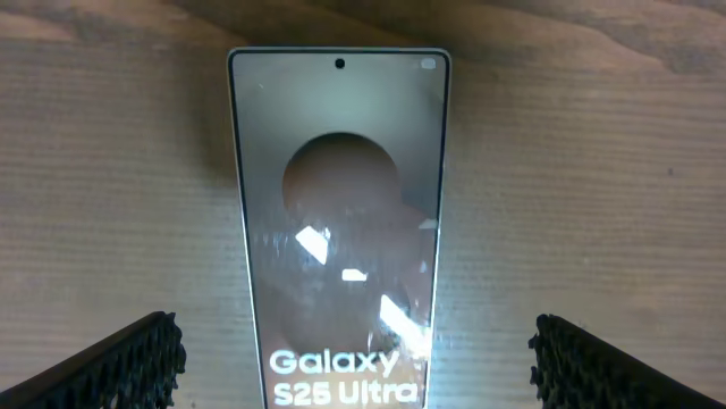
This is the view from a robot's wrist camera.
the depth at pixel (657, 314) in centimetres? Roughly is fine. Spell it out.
Eighteen centimetres
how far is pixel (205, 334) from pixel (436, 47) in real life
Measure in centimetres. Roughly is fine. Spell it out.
Fifteen centimetres
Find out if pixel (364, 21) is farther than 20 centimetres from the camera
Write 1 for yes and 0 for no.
0
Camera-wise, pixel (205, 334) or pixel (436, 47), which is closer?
Pixel (436, 47)
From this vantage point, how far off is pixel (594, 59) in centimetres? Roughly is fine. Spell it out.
Fourteen centimetres
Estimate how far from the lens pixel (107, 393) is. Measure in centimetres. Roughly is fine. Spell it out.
Seven centimetres
